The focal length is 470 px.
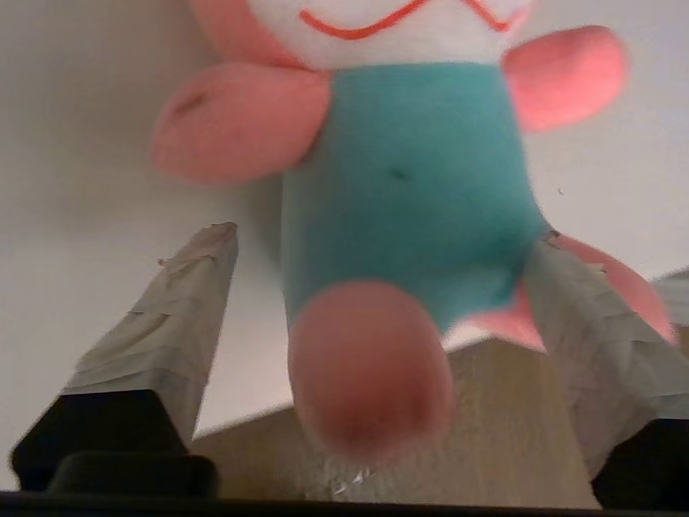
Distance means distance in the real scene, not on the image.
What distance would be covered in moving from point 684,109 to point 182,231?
32.3cm

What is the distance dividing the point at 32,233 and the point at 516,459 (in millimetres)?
1071

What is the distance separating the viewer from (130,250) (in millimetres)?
141

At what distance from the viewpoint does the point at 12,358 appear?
12.5cm

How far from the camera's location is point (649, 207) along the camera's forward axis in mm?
279

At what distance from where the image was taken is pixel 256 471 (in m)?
0.71

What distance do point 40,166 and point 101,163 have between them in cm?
1.6

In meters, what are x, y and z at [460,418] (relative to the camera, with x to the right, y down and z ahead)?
(0.229, 0.317, 0.919)

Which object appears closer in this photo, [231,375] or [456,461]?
[231,375]

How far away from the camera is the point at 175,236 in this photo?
0.485 feet

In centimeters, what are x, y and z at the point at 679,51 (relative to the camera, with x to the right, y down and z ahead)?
(21.5, -13.3, 30.1)

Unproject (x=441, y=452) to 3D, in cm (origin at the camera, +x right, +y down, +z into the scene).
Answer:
(18.7, 37.6, 89.5)

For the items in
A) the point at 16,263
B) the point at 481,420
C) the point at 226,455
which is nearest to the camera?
the point at 16,263

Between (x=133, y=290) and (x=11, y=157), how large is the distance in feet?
0.16

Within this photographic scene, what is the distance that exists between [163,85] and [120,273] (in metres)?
0.06

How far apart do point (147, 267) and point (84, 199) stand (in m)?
0.03

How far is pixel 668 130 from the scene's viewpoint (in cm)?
29.2

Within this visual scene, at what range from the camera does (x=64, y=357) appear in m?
0.13

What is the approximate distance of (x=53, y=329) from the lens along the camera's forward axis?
0.13 m

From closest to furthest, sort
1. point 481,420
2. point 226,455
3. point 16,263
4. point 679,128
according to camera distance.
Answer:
point 16,263, point 679,128, point 226,455, point 481,420

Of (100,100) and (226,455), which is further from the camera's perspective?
(226,455)

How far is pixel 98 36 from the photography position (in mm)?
139

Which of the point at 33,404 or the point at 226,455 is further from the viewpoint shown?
the point at 226,455
